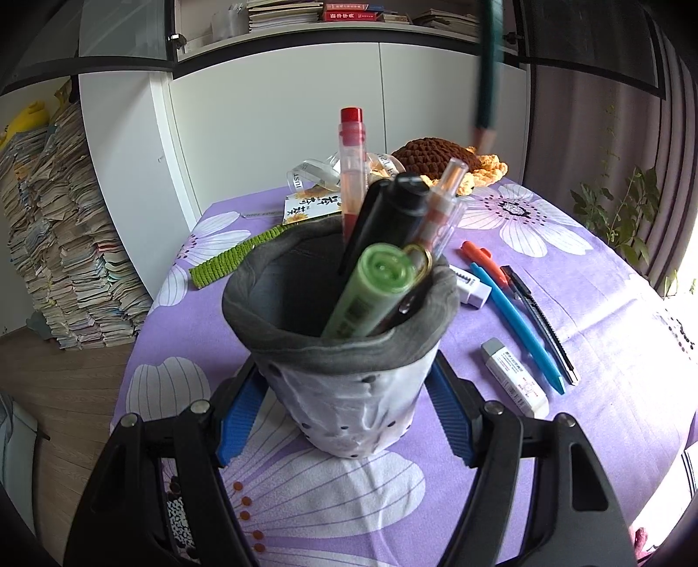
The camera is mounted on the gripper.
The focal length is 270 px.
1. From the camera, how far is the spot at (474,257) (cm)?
Estimated at 23.3 cm.
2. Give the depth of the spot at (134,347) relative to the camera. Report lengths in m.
Somewhere near 0.179 m.
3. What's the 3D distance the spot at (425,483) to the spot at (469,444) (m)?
0.066 m or so.
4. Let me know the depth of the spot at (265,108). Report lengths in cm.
Close to 50.4 cm.
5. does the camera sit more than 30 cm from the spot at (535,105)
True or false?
true
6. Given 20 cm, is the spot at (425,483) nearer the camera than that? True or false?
true
